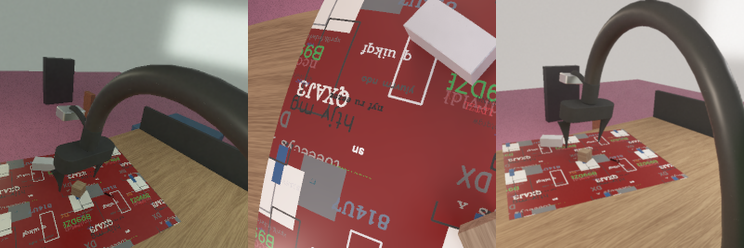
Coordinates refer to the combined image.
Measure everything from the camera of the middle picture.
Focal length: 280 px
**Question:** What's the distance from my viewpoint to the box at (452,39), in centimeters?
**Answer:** The box at (452,39) sits about 18.9 centimeters away.

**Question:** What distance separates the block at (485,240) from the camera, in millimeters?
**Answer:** 160 millimeters from the camera.

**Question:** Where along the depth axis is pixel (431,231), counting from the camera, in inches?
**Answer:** I'd estimate 7.9 inches.

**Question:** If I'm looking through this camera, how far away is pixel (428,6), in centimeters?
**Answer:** The camera is 20.0 centimeters from pixel (428,6).

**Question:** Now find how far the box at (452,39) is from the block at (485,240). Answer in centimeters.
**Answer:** Best guess: 14.3 centimeters.

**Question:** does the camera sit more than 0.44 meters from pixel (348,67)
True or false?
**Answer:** false

